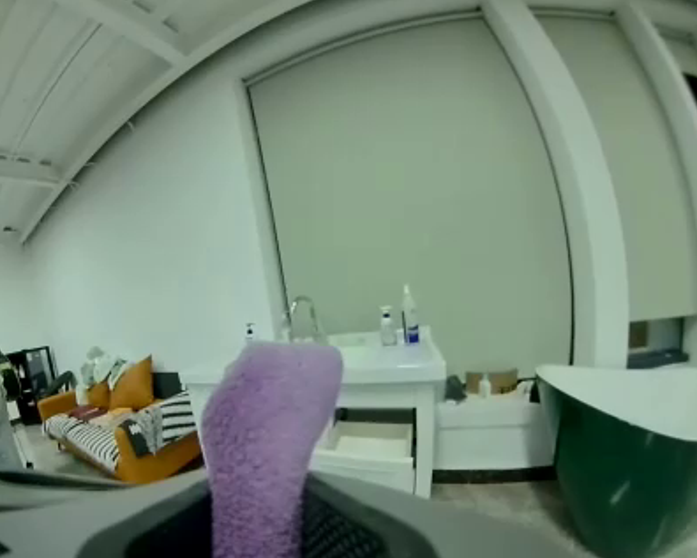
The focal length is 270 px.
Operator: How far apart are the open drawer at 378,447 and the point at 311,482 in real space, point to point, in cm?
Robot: 83.5
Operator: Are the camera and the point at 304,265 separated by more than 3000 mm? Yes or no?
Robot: No.
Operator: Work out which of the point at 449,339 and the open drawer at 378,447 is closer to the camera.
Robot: open drawer at 378,447
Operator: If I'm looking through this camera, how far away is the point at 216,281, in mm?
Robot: 1425
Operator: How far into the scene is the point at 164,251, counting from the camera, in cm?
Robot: 151.1
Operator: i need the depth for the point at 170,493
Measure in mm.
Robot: 56
